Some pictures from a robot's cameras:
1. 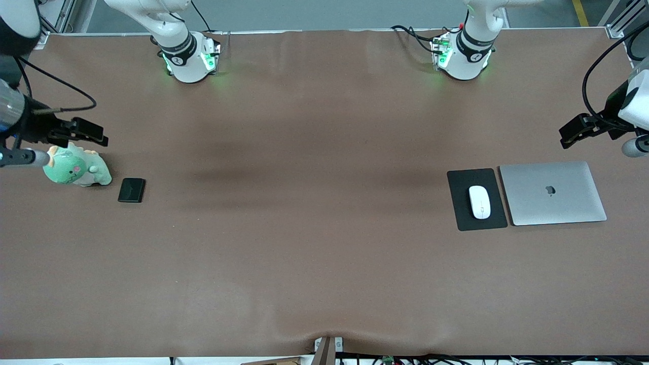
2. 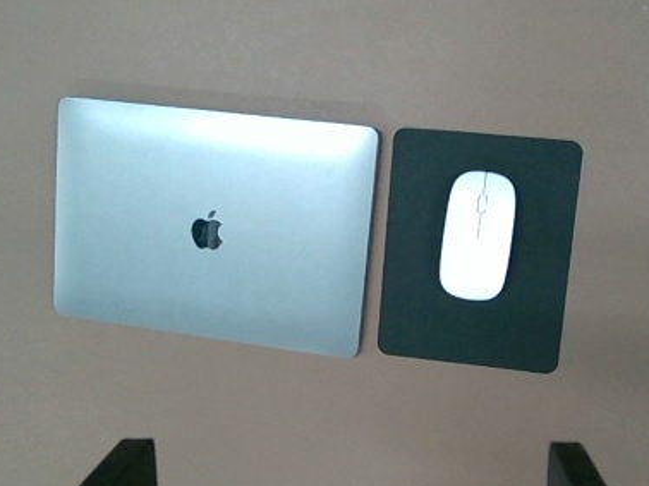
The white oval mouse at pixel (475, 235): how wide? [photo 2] Roughly 6.1 cm.
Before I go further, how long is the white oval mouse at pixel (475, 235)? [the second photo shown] Roughly 11.4 cm.
